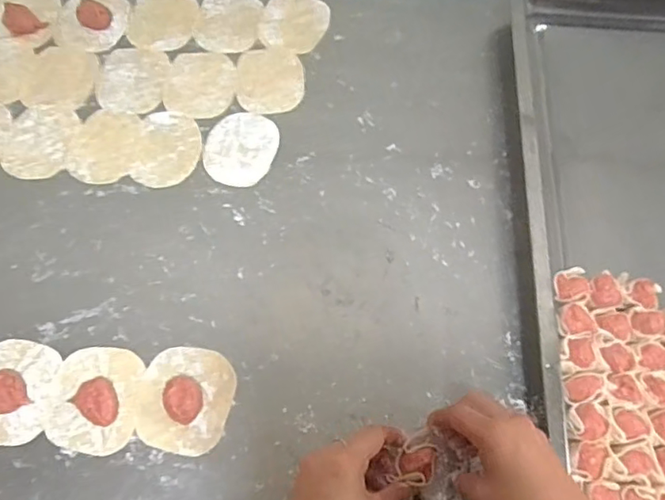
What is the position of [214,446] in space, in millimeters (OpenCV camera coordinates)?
(-96, 160, 467)

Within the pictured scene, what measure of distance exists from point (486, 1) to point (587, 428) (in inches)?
19.31

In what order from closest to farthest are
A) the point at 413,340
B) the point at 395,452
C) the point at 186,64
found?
1. the point at 395,452
2. the point at 413,340
3. the point at 186,64

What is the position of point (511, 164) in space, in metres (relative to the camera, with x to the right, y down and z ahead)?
(0.182, -0.087, 0.582)

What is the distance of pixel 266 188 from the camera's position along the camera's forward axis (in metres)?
0.565

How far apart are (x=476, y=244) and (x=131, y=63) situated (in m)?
0.414

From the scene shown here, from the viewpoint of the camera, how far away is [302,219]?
553 millimetres

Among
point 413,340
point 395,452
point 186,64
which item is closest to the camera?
point 395,452

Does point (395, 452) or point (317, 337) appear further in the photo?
point (317, 337)

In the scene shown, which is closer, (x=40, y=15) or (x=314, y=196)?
(x=314, y=196)

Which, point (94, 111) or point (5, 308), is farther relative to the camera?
point (94, 111)

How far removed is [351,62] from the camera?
636mm

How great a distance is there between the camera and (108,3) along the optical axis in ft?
2.157

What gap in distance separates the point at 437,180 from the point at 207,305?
10.03 inches

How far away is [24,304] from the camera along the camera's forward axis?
0.515 m

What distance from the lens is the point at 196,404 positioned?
0.470 meters

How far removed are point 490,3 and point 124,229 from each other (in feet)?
1.593

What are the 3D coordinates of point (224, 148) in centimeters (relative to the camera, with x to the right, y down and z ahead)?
(-10.9, -10.2, 58.4)

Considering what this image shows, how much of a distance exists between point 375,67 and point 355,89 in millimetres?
38

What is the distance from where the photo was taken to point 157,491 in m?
0.453

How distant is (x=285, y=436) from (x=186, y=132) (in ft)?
1.050

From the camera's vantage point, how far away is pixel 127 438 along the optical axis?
46.8 cm

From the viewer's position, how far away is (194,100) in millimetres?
610
